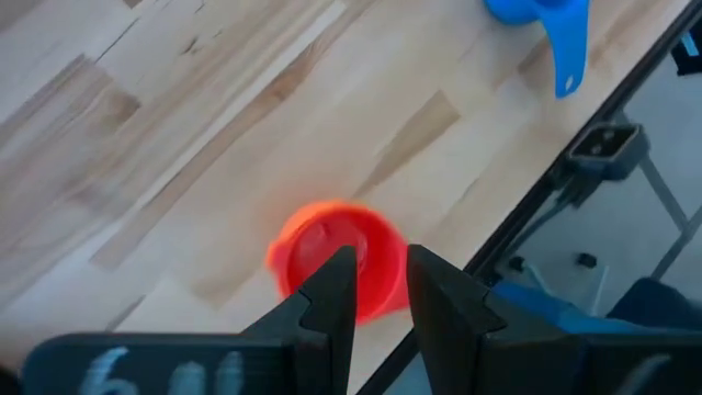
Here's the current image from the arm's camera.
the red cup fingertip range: 158mm.
